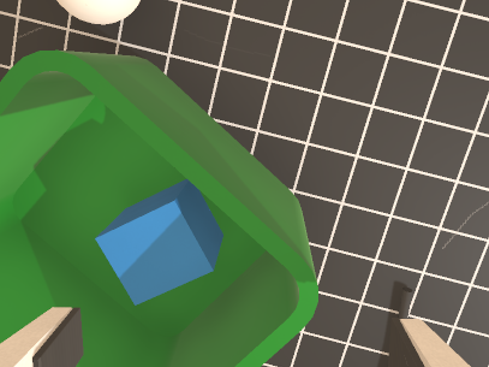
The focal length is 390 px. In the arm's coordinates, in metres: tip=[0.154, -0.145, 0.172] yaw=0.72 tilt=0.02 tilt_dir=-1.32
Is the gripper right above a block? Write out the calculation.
Block: at (162, 242)
Going straight down, the gripper lands at: (249, 222)
Gap right in the image ≈ -0.039 m
Gap up in the image ≈ 0.005 m, ignoring height (the point only appears below the landing spot because of the viewpoint)
Image right, in the arm's axes = (cos(yaw), sin(yaw)) = (cos(0.72), sin(0.72)) = (0.752, 0.659)
Image up, in the arm's axes = (-sin(yaw), cos(yaw)) = (-0.659, 0.752)
Move = gap right × image right + gap up × image up = -0.039 × (0.752, 0.659) + 0.005 × (-0.659, 0.752) = (-0.033, -0.022) m
Goal = tip + move = (0.154, -0.145) + (-0.033, -0.022) = (0.121, -0.167) m
Distance to move = √((-0.033)² + (-0.022)²) = 0.040 m
Lined up (within 0.02 m)? 0.040 ≥ 0.02, so no
